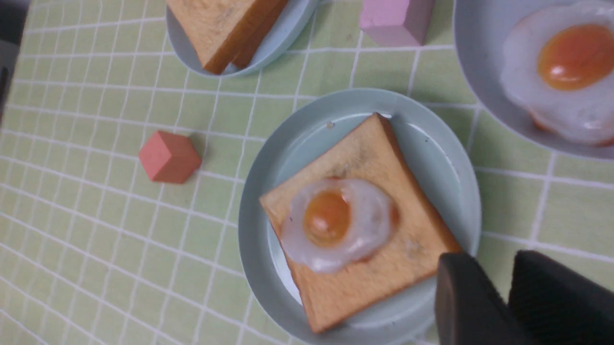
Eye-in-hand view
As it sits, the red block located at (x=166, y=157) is 3.5 cm tall.
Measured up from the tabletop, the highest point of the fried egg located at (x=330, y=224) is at 2.4 cm.
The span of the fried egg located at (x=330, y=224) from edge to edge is 6.0 cm.
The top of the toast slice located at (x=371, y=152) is 2.1 cm above the tabletop.
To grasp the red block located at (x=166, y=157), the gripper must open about 5.3 cm.
